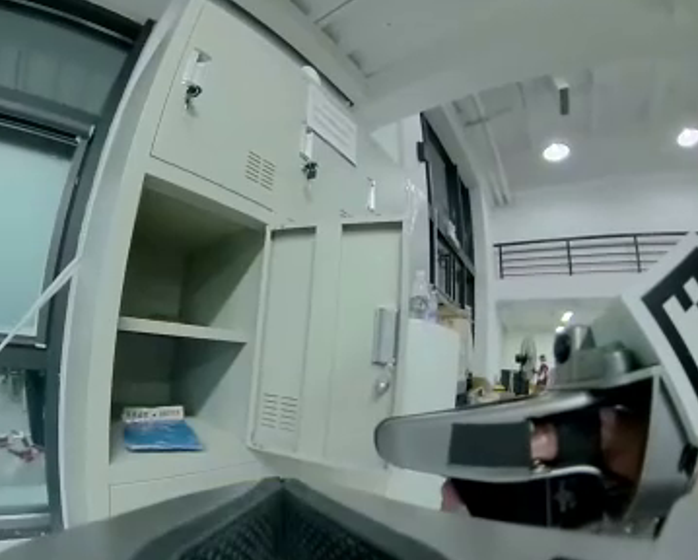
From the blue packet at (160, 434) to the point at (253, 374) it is two hundred one millimetres.
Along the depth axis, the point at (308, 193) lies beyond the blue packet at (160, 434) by two hundred seventy-eight millimetres.
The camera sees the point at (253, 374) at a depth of four hundred seventy-six millimetres.
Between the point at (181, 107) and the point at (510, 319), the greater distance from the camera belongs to the point at (510, 319).
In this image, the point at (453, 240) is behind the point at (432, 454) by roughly four thousand five hundred eight millimetres.
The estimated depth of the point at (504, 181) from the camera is six thousand forty millimetres.
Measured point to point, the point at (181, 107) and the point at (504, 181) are six thousand eight hundred sixty-one millimetres apart.
